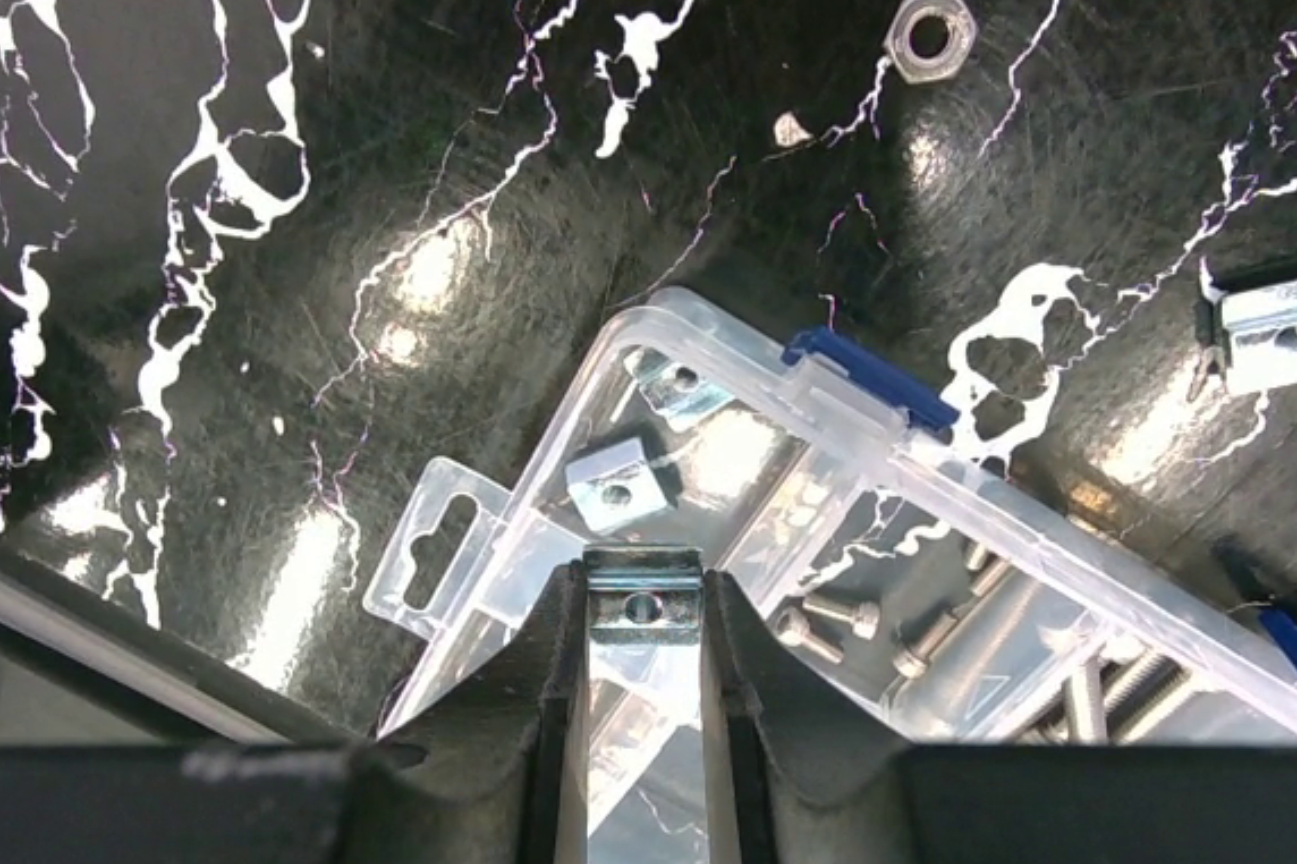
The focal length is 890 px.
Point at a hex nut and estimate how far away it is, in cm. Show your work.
Location: (919, 69)
Opposite edges: (893, 19), (968, 52)
Size in pixels = √((968 − 893)² + (52 − 19)²) = 82 px
Physical size ≈ 1.4 cm
Depth = focal length × physical size / size in pixels = 890 × 1.4 / 82 = 15.2 cm
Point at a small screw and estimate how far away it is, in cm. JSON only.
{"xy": [865, 613], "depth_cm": 19.6}
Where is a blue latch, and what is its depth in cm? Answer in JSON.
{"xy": [894, 386], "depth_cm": 13.8}
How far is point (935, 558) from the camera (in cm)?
19.4
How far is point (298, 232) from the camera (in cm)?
18.7
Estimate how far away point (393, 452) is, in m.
0.21
